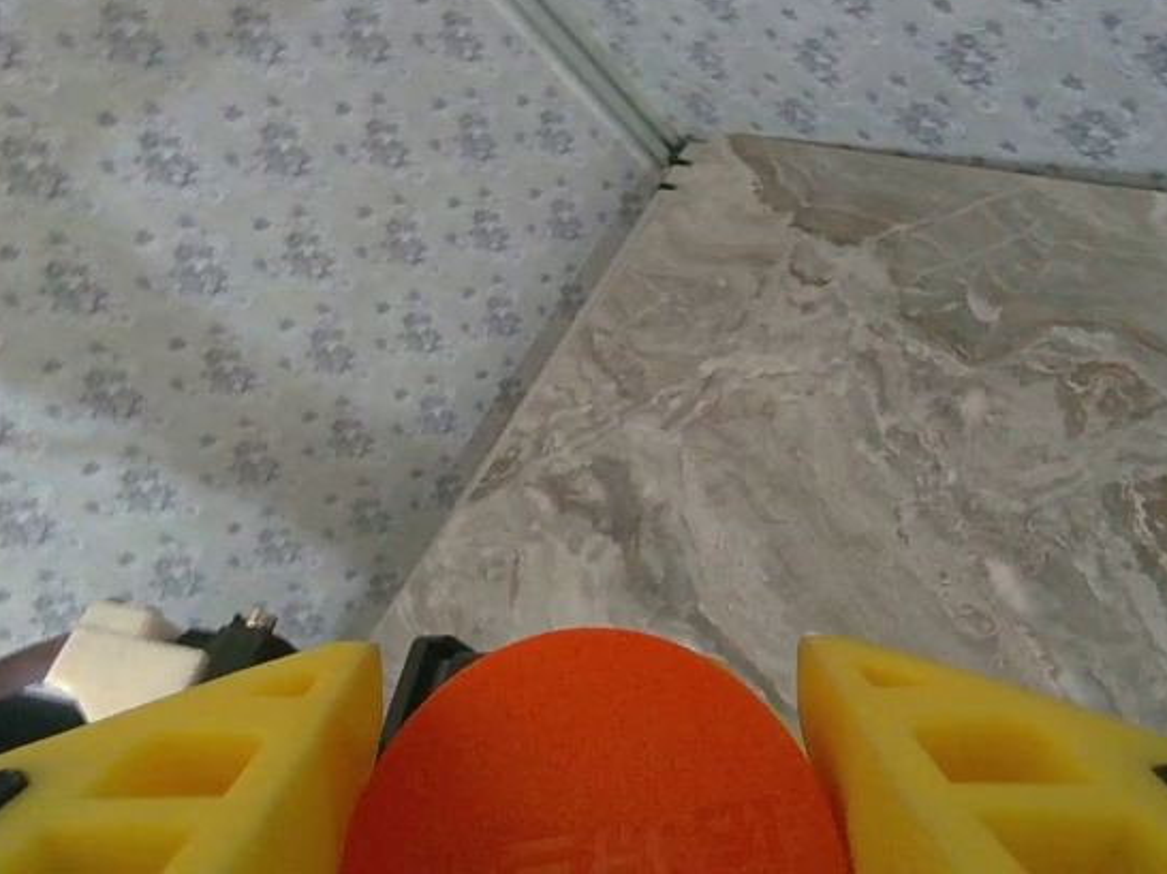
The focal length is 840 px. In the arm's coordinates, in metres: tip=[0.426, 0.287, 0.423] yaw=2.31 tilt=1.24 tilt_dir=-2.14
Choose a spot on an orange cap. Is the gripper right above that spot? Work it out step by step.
Orange cap: pixel (586, 751)
Spot straight below the gripper: (587, 678)
Gap right in the picture ≈ 0.005 m
Gap up in the picture ≈ -0.010 m
Picture right, in the arm's axes = (cos(yaw), sin(yaw)) = (cos(2.31), sin(2.31)) = (-0.674, 0.739)
Picture up, in the arm's axes = (-sin(yaw), cos(yaw)) = (-0.739, -0.674)
Move = gap right × picture right + gap up × picture up = 0.005 × (-0.674, 0.739) + (-0.010) × (-0.739, -0.674) = (0.004, 0.010) m
Goal = tip + move = (0.426, 0.287) + (0.004, 0.010) = (0.430, 0.297) m
Distance to move = √(0.004² + 0.010²) = 0.011 m
Lined up (within 0.02 m)? 0.011 < 0.02, so yes
